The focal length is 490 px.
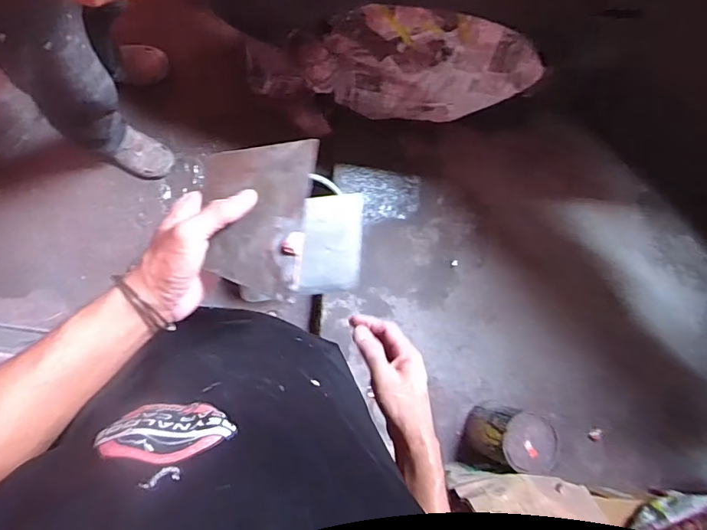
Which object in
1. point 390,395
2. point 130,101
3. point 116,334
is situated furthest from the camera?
point 130,101

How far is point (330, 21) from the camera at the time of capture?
100.5 centimetres

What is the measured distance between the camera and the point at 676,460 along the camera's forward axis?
1337mm

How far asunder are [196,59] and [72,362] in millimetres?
1344

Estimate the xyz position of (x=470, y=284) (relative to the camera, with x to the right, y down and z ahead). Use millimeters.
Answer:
(321, 54, 1399)

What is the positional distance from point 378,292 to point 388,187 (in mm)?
324

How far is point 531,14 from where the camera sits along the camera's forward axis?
1252mm

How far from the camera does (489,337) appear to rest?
4.555 ft

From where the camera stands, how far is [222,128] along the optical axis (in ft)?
5.054

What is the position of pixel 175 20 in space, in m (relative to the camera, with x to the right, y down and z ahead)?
(-0.536, -0.733, 1.431)

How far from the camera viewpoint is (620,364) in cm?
138.4

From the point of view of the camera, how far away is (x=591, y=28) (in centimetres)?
110.3

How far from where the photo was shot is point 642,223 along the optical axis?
1367mm

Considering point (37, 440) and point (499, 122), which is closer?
point (37, 440)

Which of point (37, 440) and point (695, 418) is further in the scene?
point (695, 418)

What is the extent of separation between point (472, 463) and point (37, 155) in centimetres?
140.9

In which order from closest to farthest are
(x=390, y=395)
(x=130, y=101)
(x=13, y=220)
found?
(x=390, y=395)
(x=13, y=220)
(x=130, y=101)

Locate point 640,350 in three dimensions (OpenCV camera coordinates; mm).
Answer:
(758, 227, 1384)

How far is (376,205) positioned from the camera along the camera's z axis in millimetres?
1433

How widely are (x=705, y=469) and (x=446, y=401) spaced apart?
0.658 m

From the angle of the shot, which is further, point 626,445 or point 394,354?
point 626,445

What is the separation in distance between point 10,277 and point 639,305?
1.701 meters

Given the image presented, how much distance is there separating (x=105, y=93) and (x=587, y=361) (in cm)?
134.9
